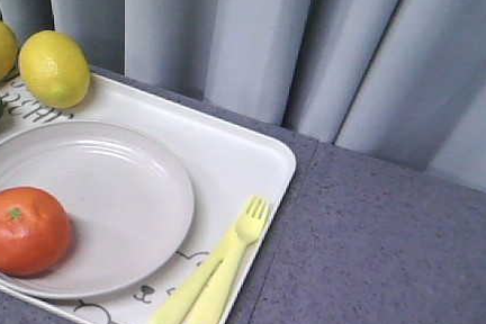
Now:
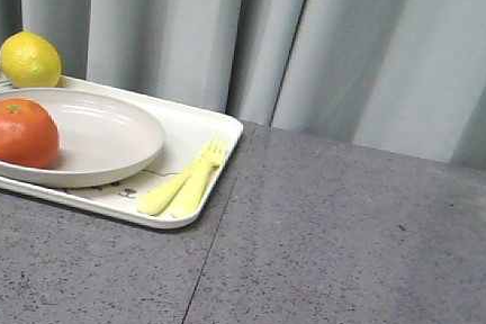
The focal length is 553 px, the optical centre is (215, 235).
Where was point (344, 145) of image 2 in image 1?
[421, 180]
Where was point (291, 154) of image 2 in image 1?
[349, 203]
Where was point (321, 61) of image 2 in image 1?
[404, 83]
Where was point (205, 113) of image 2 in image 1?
[254, 136]
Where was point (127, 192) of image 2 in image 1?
[143, 293]
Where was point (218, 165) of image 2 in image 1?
[256, 240]
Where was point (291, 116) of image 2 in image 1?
[362, 134]
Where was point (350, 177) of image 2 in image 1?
[415, 246]
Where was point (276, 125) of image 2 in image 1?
[341, 143]
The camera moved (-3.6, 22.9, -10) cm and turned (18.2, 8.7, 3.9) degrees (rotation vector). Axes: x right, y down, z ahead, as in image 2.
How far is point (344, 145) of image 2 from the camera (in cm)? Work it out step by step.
Same point in image 1: (421, 180)
Lens distortion: small
With the camera's turn undone = (421, 180) rotated by (-18.2, -8.7, -3.9) degrees = (334, 346)
Disparity in y = 346 - 145 = 201 px
Pixels from centre = 346 - 235 = 111 px
Depth = (focal length × move down - pixels from centre × move ahead) / disparity = (553 × 22.9 - 111 × (-10)) / 201 = (12663.7 - (-1110)) / 201 = 13773.7 / 201 = 68.5 cm
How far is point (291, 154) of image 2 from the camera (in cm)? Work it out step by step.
Same point in image 1: (349, 203)
Lens distortion: small
With the camera's turn undone = (349, 203) rotated by (-18.2, -8.7, -3.9) degrees = (268, 374)
Disparity in y = 374 - 154 = 220 px
Pixels from centre = 374 - 235 = 139 px
Depth = (focal length × move down - pixels from centre × move ahead) / disparity = (553 × 22.9 - 139 × (-10)) / 220 = (12663.7 - (-1390)) / 220 = 14053.7 / 220 = 63.9 cm
